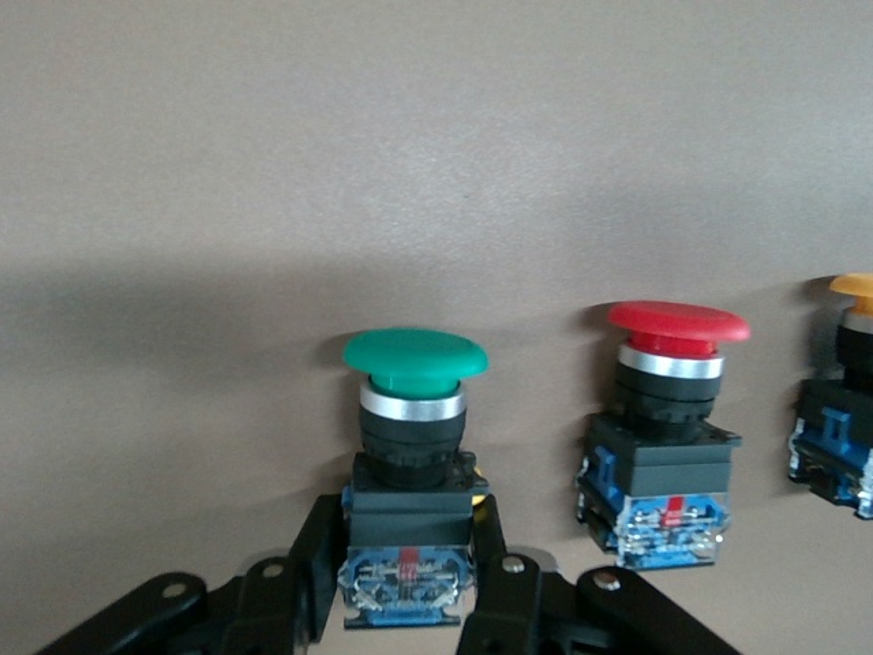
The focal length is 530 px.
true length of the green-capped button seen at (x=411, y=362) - 36 mm.
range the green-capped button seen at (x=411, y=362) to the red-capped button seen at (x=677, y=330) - 71 mm.
